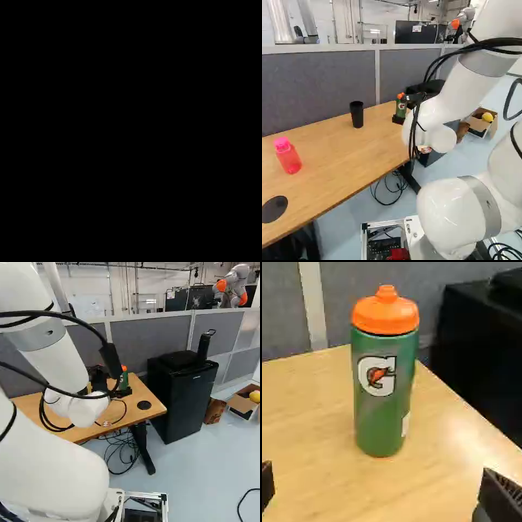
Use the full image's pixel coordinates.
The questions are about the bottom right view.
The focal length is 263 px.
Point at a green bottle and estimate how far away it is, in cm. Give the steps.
Position in the image: (381, 399)
Endpoints: (352, 371), (415, 371)
Apparent span = 415 - 352 = 63 px
Physical span ≈ 7.1 cm
Depth = focal length * physical span / apparent span = 263 * 7.1 / 63 = 29.6 cm
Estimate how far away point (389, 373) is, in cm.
28.1
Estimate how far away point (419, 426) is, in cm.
42.9
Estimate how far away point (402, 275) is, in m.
0.64
